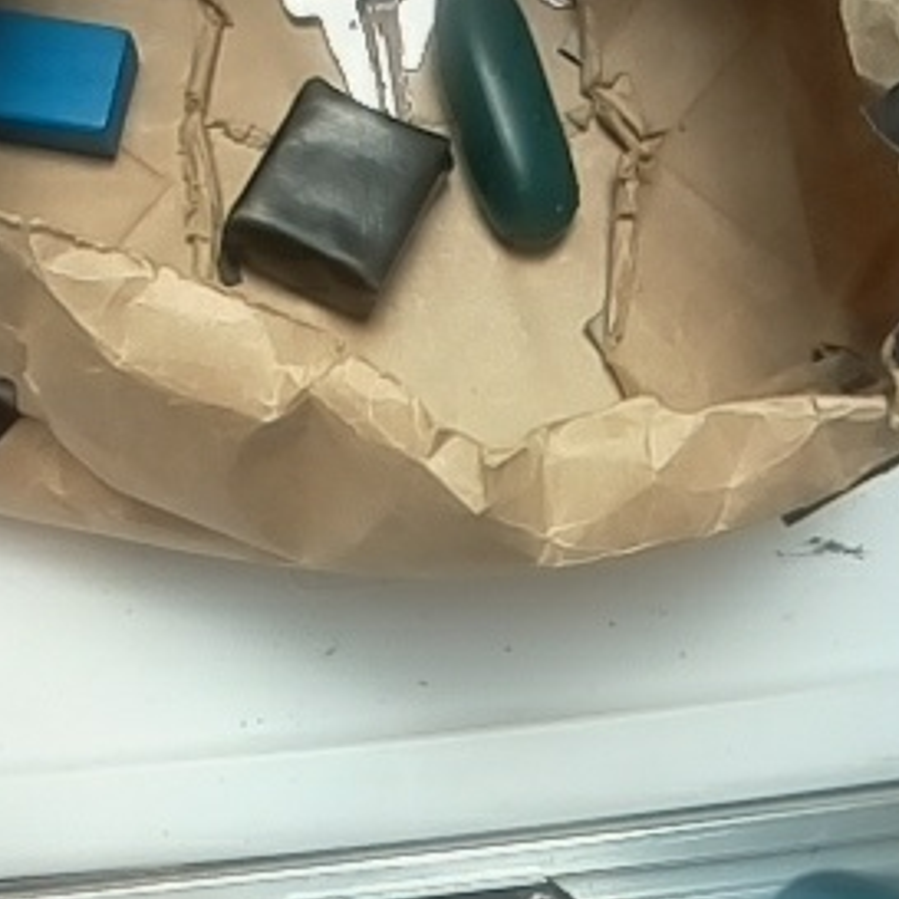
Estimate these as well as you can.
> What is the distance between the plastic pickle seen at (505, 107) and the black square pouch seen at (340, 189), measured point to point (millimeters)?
47 millimeters
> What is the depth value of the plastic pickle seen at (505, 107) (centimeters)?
27 centimeters
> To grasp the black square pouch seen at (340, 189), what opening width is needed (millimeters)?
41 millimeters
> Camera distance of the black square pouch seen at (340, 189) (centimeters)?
27 centimeters
